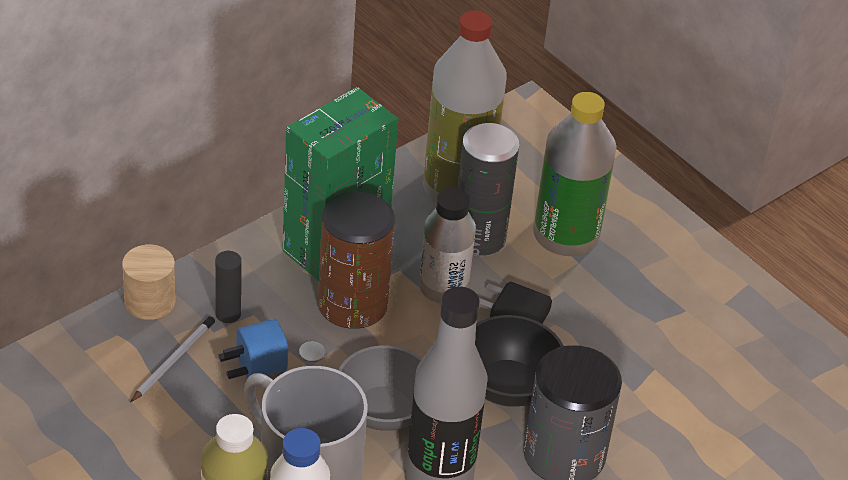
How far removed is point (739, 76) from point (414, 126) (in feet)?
1.82

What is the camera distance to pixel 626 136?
3.43 m

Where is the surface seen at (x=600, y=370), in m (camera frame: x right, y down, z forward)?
(0.151, 0.112, 1.755)

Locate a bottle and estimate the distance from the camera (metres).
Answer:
[447, 245], 1.893 metres

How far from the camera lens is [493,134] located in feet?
6.30

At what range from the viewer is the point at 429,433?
1714 mm

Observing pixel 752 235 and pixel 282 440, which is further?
pixel 752 235

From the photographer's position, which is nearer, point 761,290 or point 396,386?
point 396,386

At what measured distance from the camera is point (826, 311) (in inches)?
124.91

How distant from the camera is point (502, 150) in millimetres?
1906

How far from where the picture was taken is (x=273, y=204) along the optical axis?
2.56m

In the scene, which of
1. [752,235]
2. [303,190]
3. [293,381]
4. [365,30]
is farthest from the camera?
[365,30]

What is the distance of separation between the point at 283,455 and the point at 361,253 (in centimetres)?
25.9

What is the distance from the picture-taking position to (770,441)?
1856 millimetres

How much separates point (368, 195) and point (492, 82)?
0.17 metres

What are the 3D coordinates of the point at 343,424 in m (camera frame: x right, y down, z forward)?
(-0.070, 0.161, 1.792)

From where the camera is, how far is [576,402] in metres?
1.73

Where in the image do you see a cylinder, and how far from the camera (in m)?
[228,286], 1.876 m

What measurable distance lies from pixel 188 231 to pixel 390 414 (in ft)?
2.32
